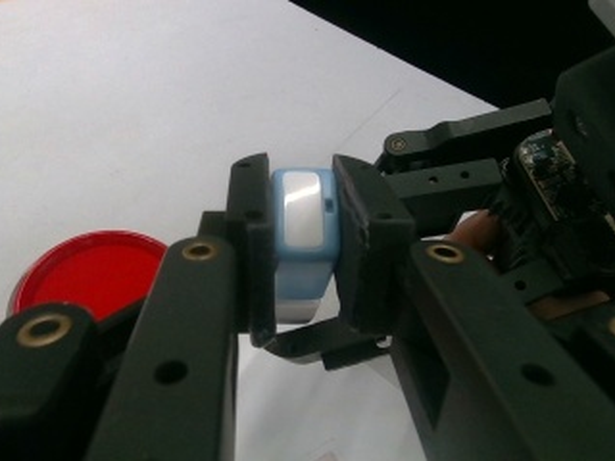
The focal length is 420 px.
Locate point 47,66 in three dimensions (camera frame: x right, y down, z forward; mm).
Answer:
(-188, -119, 283)

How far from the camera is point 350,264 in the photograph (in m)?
0.093

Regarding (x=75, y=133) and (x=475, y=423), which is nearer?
(x=475, y=423)

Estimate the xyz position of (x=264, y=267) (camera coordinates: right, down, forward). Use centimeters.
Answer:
(-0.9, 0.8, 8.9)

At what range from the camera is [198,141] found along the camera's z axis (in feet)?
0.919

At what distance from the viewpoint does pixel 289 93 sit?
13.78 inches

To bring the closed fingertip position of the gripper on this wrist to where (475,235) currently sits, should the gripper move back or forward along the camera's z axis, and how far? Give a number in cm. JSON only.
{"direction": "forward", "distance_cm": 5.2}

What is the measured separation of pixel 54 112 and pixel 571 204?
0.929 feet

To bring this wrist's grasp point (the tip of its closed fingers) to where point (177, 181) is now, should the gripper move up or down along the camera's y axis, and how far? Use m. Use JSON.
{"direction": "up", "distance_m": 0.026}

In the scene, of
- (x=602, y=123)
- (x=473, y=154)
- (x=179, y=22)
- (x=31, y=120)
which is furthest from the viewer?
(x=179, y=22)

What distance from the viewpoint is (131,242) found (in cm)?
19.7

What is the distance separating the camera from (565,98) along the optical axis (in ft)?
0.425

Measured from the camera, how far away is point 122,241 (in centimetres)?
19.6

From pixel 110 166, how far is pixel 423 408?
0.229 metres

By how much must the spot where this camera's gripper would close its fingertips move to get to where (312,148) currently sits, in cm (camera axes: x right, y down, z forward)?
(0.8, -5.6, 20.3)

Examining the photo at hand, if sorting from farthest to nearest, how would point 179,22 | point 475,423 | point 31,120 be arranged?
1. point 179,22
2. point 31,120
3. point 475,423

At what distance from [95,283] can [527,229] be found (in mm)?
173

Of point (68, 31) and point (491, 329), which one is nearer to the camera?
point (491, 329)

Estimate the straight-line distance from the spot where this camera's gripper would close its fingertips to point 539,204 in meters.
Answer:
0.081

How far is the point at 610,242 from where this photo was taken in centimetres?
12.6

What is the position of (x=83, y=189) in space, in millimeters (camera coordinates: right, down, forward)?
(-128, -24, 227)

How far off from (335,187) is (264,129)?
0.215 meters

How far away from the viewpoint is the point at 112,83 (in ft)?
0.959

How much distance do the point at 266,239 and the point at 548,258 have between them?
92mm

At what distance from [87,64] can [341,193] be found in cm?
28.5

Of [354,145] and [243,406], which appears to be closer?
[243,406]

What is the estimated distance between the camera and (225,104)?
315 mm
